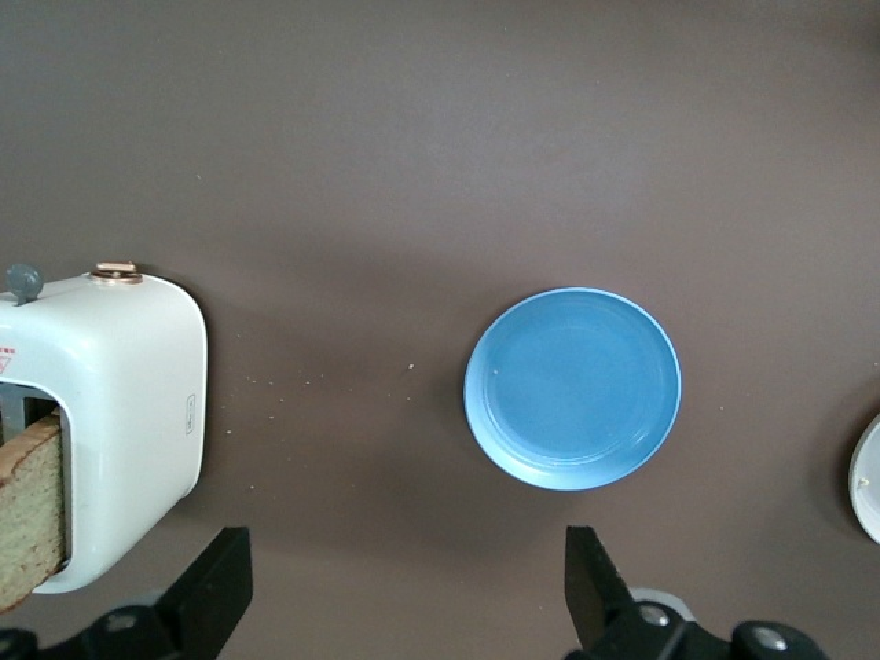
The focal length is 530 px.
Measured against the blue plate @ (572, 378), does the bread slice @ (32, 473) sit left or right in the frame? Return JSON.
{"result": "left"}
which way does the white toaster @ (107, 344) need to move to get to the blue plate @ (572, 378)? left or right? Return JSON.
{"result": "right"}
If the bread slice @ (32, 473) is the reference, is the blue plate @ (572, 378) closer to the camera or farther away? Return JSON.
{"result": "farther"}
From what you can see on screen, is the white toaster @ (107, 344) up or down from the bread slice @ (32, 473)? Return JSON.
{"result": "up"}
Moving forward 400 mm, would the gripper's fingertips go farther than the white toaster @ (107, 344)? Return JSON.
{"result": true}
